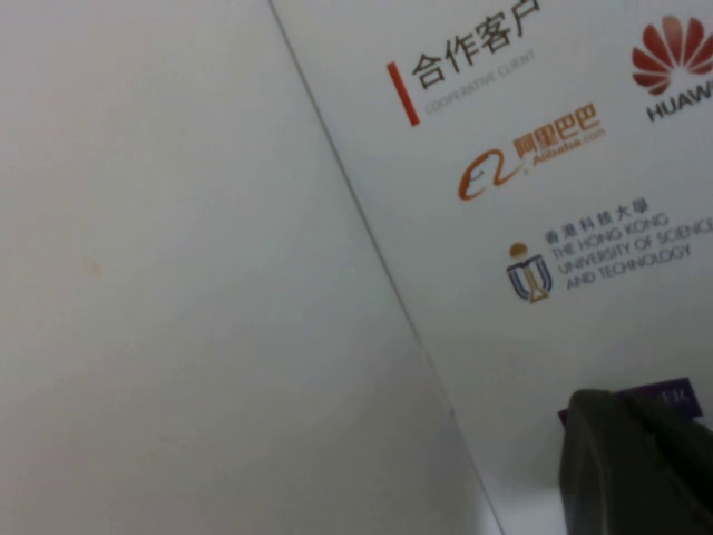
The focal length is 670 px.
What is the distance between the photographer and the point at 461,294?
0.135 metres

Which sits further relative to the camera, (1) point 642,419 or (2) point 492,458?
(2) point 492,458

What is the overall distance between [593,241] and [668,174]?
17 millimetres

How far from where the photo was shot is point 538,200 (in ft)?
0.416

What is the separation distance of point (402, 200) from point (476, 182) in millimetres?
15

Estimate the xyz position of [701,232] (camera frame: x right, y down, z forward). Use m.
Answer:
(0.061, -0.008, 0.119)

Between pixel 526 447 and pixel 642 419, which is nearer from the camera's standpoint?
pixel 642 419

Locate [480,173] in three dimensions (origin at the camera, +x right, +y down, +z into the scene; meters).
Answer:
(0.025, -0.020, 0.129)

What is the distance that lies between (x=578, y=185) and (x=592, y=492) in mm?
55

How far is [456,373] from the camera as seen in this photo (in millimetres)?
138

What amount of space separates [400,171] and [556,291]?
3.8cm

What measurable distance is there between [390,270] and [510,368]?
0.031 m

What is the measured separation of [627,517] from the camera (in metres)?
0.075

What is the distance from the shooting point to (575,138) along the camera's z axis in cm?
12.3

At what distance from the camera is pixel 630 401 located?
0.108 meters

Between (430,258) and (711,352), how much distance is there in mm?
54

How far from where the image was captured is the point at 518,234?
5.10 inches

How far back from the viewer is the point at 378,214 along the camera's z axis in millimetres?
136

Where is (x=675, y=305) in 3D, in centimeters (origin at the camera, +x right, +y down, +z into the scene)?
(5.9, 0.5, 12.3)

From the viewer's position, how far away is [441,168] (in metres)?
0.131
